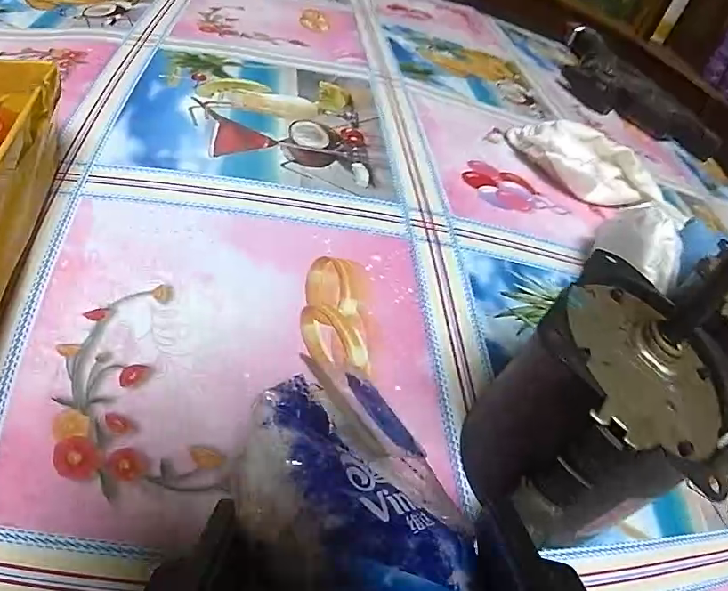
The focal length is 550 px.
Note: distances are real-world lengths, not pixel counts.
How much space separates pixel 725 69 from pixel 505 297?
1500 millimetres

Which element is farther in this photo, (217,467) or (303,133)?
(303,133)

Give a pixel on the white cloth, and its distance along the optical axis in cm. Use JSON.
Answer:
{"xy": [579, 158], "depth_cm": 28.0}

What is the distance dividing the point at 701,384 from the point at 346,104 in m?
0.225

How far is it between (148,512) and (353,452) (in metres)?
0.055

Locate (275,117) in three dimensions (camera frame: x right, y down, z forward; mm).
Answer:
(-42, -86, 253)

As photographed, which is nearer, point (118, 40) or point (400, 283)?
point (400, 283)

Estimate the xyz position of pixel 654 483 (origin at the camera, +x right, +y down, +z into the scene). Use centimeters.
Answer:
(6.8, 4.2, 10.9)

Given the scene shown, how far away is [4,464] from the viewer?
109 millimetres

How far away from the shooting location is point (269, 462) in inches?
4.07

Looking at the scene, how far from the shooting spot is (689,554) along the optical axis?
0.154m

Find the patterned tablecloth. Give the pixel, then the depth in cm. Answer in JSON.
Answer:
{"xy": [214, 287], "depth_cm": 16.9}

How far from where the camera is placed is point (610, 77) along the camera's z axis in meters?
0.454

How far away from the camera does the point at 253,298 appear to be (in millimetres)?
171

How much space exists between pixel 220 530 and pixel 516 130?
0.944 ft

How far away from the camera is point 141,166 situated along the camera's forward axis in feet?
0.656

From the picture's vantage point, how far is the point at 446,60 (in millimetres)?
392

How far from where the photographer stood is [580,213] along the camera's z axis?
28.9cm

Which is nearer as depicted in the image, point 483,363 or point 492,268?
point 483,363
